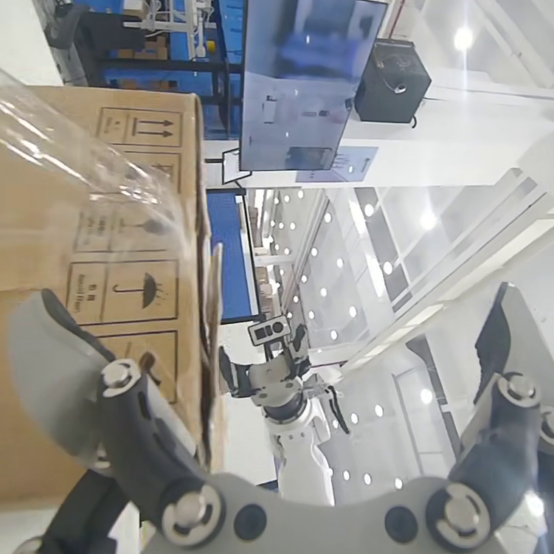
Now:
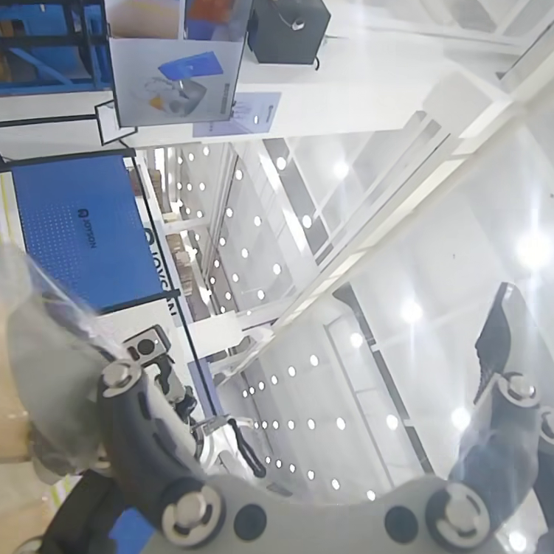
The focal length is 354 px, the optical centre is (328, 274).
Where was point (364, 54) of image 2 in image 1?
[461, 114]
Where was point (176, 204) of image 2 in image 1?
[267, 240]
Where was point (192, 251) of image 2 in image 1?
[275, 285]
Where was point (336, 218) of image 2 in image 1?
[418, 268]
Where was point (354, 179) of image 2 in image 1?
[441, 231]
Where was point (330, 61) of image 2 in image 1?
[427, 120]
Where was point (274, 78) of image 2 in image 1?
[373, 134]
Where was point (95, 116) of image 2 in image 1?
[221, 160]
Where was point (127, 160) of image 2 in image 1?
[239, 198]
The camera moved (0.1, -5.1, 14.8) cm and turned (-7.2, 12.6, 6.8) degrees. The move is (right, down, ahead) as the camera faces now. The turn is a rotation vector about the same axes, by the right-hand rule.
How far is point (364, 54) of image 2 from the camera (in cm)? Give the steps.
Same point in image 1: (461, 114)
Lens distortion: small
Corrected for the turn = (461, 114) rotated by (7.2, -12.6, -6.8) degrees = (361, 56)
Shift in x = 361 - 364 = -3 px, too small to triangulate
Depth by eye ≈ 382.4 cm
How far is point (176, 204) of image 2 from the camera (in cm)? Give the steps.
Same point in image 1: (267, 240)
Lens distortion: small
Corrected for the turn = (267, 240) rotated by (7.2, -12.6, -6.8) degrees = (173, 203)
Shift in x = 173 - 176 = -3 px, too small to triangulate
Depth by eye ≈ 626.8 cm
